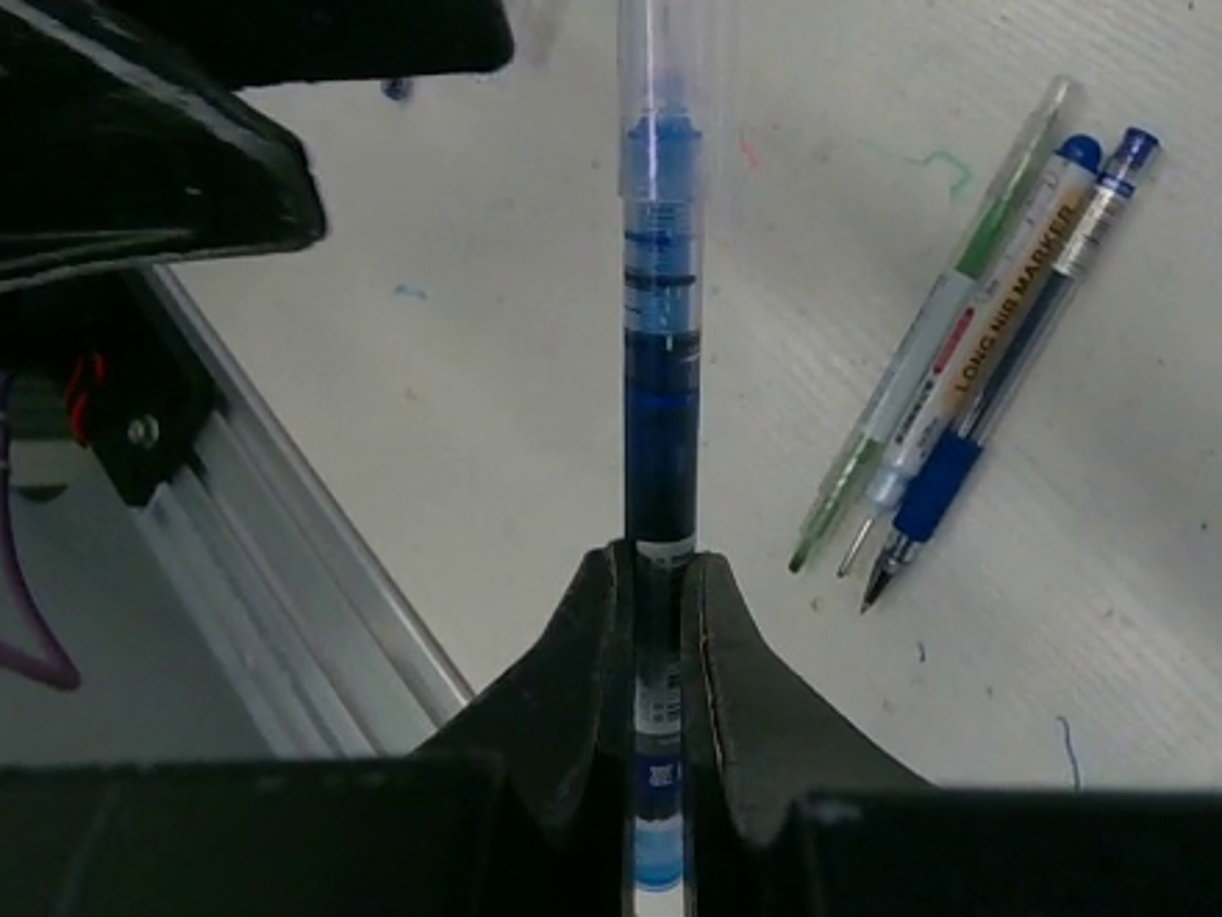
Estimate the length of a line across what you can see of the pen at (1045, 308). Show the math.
Real size ~ 13.6 cm
Opposite edges: (861, 607), (1151, 137)
Size in pixels = sqrt((1151 - 861)**2 + (607 - 137)**2) = 552 px
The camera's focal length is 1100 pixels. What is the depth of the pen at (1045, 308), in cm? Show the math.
Distance = focal length * real size / size in pixels = 1100 * 13.6 / 552 = 27.1 cm
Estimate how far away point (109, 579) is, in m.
0.480
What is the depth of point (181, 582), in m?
0.449
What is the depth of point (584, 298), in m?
0.345
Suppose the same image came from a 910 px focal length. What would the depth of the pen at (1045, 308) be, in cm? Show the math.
Distance = focal length * real size / size in pixels = 910 * 13.6 / 552 = 22.4 cm
